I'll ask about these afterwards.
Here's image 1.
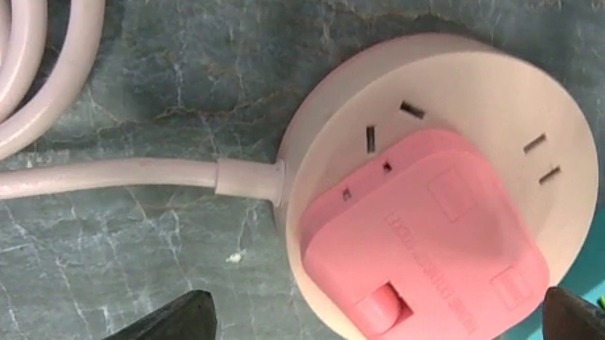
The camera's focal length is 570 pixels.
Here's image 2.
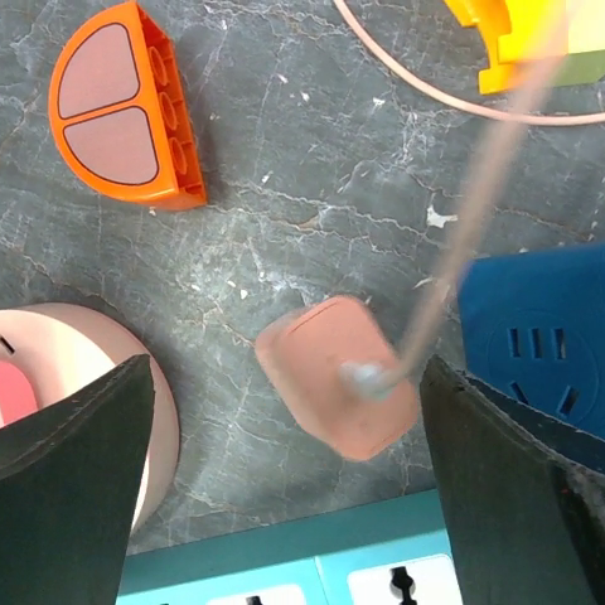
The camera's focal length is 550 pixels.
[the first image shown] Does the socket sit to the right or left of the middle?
Right

